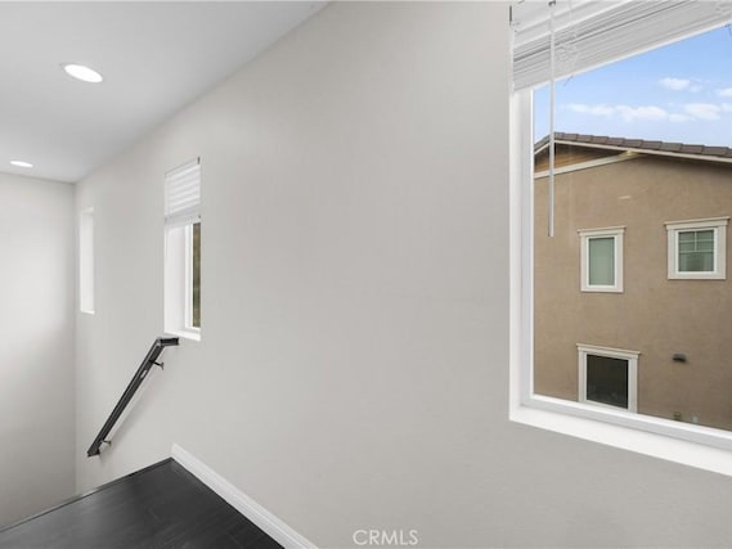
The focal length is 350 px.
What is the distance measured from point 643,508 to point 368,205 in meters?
1.23

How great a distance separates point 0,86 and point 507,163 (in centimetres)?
314

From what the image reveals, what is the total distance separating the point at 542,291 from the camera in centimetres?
105

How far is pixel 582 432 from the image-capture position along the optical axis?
0.91m

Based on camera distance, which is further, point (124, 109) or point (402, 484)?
point (124, 109)

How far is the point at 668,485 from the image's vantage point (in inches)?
30.9

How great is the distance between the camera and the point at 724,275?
2.60ft

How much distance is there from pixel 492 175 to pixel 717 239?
1.88ft

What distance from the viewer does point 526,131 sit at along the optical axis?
105 centimetres

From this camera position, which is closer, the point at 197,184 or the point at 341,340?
the point at 341,340

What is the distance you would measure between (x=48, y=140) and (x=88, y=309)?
218 centimetres

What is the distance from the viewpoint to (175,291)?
2854 millimetres

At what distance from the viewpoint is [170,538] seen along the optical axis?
1.93 meters

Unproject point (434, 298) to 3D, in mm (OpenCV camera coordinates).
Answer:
(240, 85, 1198)

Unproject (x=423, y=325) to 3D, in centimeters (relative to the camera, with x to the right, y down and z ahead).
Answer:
(21, 18, 123)

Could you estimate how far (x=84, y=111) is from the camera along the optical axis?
2646mm

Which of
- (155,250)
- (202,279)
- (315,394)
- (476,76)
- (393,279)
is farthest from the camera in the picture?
(155,250)

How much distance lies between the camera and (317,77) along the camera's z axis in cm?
164

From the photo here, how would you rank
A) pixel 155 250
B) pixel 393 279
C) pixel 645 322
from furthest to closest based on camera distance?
pixel 155 250 > pixel 393 279 > pixel 645 322

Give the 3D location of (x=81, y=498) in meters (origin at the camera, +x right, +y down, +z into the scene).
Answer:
(-1.80, 1.42, 2.28)

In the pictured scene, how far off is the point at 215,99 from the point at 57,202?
3.68m

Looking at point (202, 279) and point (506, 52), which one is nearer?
point (506, 52)

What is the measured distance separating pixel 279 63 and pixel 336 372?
159cm
